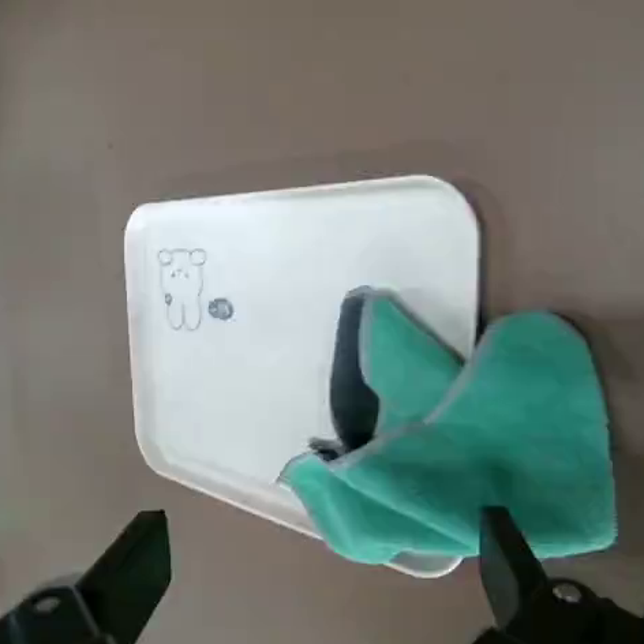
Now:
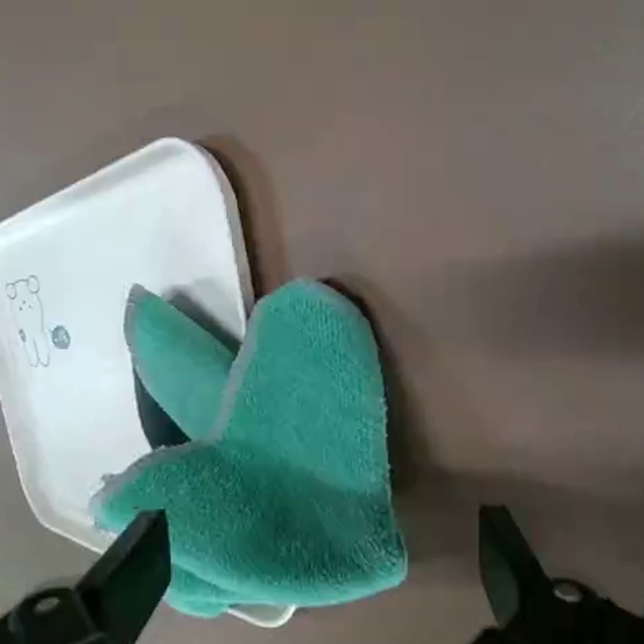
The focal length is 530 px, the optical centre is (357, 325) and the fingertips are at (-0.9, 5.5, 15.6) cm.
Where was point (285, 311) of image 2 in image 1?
[528, 334]
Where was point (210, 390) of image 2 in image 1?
[435, 385]
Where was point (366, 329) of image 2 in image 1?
[590, 358]
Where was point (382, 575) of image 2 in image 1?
[599, 539]
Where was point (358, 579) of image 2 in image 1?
[578, 540]
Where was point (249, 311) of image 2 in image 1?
[480, 326]
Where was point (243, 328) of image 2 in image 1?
[470, 338]
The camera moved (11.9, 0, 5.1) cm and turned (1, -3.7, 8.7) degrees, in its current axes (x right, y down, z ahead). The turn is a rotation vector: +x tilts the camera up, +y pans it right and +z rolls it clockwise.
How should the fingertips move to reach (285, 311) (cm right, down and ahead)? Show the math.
Same point in image 1: (528, 334)
Lens distortion: small
Without the rotation = (528, 334) rotated by (-1, 3.7, -8.7) degrees = (567, 314)
Parallax in x = 567 − 285 = 282 px
Pixels from centre = 567 − 357 = 210 px
Depth = (focal length × move right − pixels from centre × move ahead) ÷ parallax = (530 × 11.9 − 210 × 5.1) ÷ 282 = (6307 − 1071) ÷ 282 = 5236 ÷ 282 = 18.6 cm
Right of the camera = (x − centre x) × depth ÷ focal length = (285 − 357) × 18.6 ÷ 530 = -2.5 cm
Down from the camera = (y − centre y) × depth ÷ focal length = (311 − 325) × 18.6 ÷ 530 = -0.5 cm
Offset = (right, down, depth) − fingertips = (-2.5, -0.5, 18.6) − (-0.9, 5.5, 15.6) = (-1.6, -6.0, 3.0) cm
If I closed now, would that point be between the fingertips? no
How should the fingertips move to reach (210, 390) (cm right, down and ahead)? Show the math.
Same point in image 1: (435, 385)
Lens distortion: small
Without the rotation = (435, 385) rotated by (-1, 3.7, -8.7) degrees = (479, 380)
Parallax in x = 479 − 210 = 269 px
Pixels from centre = 479 − 357 = 122 px
Depth = (focal length × move right − pixels from centre × move ahead) ÷ parallax = (530 × 11.9 − 122 × 5.1) ÷ 269 = (6307 − 622.2) ÷ 269 = 5684.8 ÷ 269 = 21.1 cm
Right of the camera = (x − centre x) × depth ÷ focal length = (210 − 357) × 21.1 ÷ 530 = -5.9 cm
Down from the camera = (y − centre y) × depth ÷ focal length = (390 − 325) × 21.1 ÷ 530 = 2.6 cm
Offset = (right, down, depth) − fingertips = (-5.9, 2.6, 21.1) − (-0.9, 5.5, 15.6) = (-5.0, -2.9, 5.5) cm
If I closed now, would that point be between the fingertips? no
